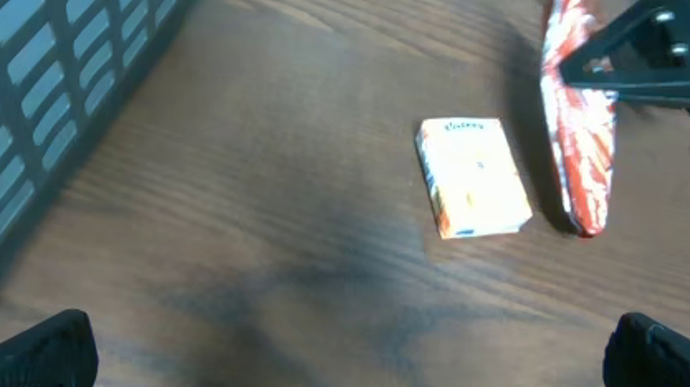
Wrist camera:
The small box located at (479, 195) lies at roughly 31.9 centimeters from the camera.
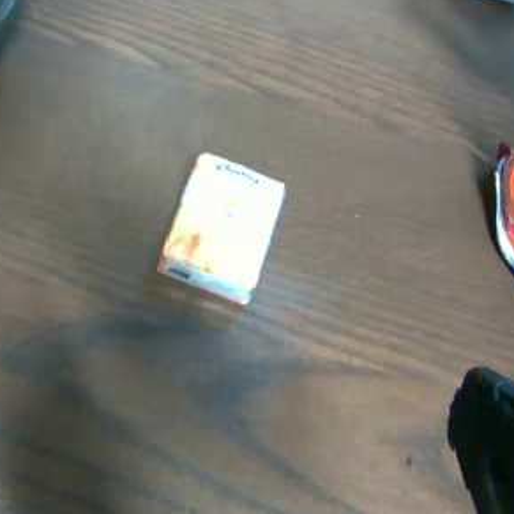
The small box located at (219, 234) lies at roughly 30.8 centimeters from the camera.
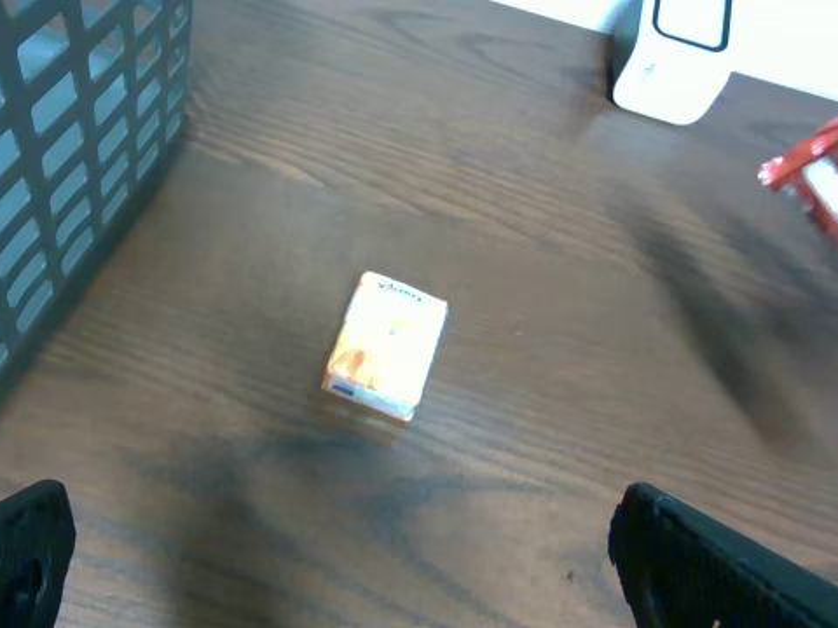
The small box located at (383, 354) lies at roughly 30.6 centimeters from the camera.
